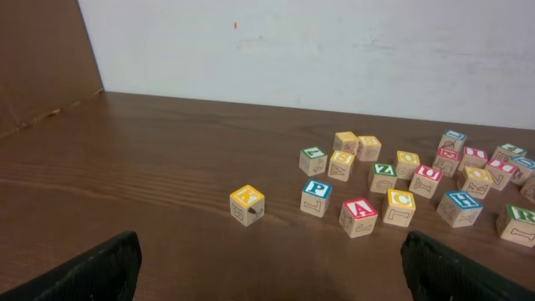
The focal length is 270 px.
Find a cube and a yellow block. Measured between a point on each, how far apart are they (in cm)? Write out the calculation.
Cube: pixel (460, 208), depth ≈ 30.9 cm
Yellow block: pixel (399, 197), depth ≈ 32.1 cm
Difference in the image plane ≈ 6.5 cm
Depth difference = 32.1 − 30.9 = 1.2 cm
Total distance = √(difference in the image plane² + depth difference²) = √(6.5² + 1.2²) = 6.6 cm
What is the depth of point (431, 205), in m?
0.355
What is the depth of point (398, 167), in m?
0.394
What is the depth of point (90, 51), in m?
0.633
